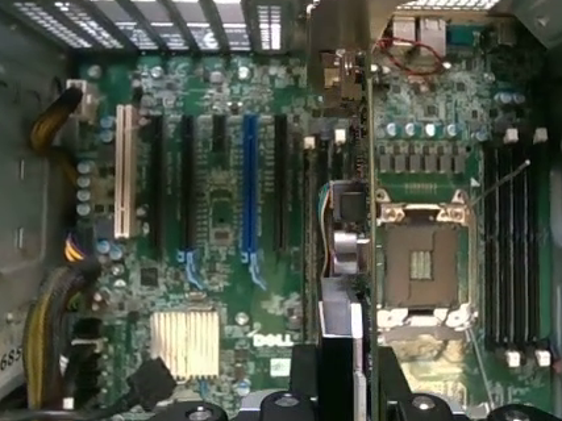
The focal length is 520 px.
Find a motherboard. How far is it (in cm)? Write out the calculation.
Pixel: (211, 155)
Edges: (80, 229), (547, 216)
Apparent span = √((547 − 80)² + (229 − 216)²) = 467 px
Actual span ≈ 31.3 cm
Distance from the camera = focal length × actual span / apparent span = 520 × 31.3 / 467 = 34.9 cm
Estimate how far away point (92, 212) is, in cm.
34.3
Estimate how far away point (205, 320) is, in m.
0.341
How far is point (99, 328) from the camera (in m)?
0.339
